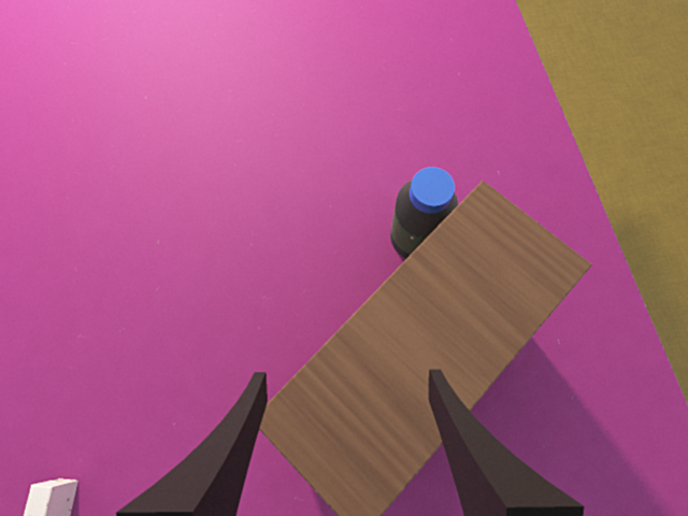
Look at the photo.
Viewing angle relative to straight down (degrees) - 18 degrees
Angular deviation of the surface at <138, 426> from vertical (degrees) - 90 degrees
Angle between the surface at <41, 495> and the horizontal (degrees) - 0 degrees
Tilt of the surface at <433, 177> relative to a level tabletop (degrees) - 0 degrees
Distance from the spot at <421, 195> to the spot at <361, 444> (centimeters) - 17.0cm
